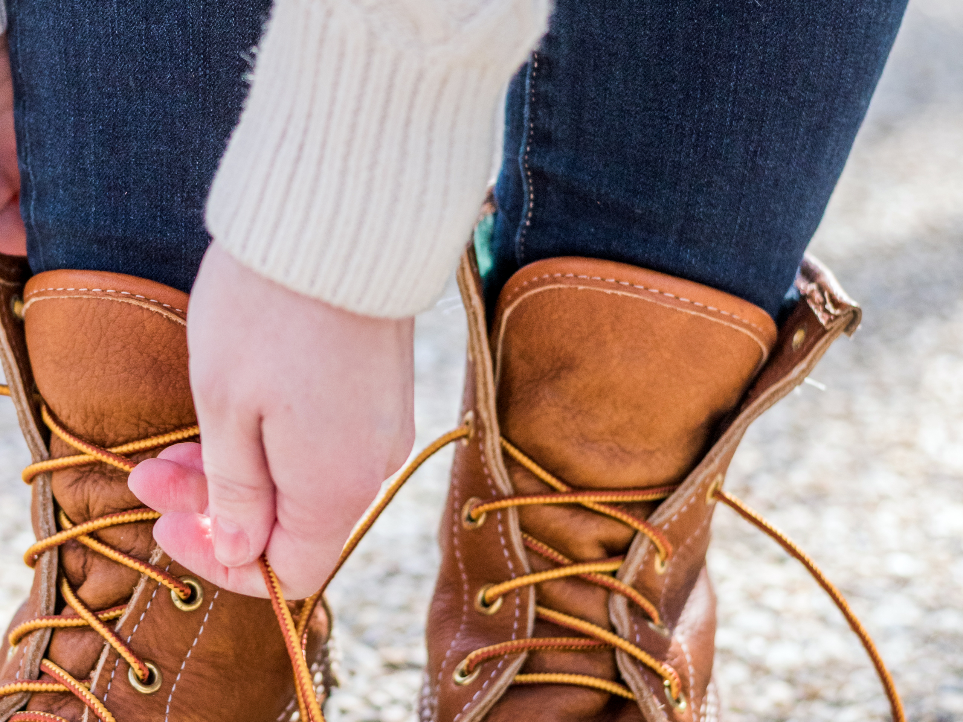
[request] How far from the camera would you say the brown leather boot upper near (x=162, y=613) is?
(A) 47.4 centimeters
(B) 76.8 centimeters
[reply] B
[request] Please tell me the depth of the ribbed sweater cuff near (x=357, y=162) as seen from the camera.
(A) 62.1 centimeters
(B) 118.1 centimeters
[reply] A
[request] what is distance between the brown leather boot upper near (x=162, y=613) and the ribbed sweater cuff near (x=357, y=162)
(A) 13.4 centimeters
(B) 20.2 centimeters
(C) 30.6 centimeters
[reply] B
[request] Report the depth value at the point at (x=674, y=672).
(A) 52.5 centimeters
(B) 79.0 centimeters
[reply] B
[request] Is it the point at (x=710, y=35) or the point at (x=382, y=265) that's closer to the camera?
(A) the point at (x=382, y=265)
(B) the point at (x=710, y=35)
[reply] A
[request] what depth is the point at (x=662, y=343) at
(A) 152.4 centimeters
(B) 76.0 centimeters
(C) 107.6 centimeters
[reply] B
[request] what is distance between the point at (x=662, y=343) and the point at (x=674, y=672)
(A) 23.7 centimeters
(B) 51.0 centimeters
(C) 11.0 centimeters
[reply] C
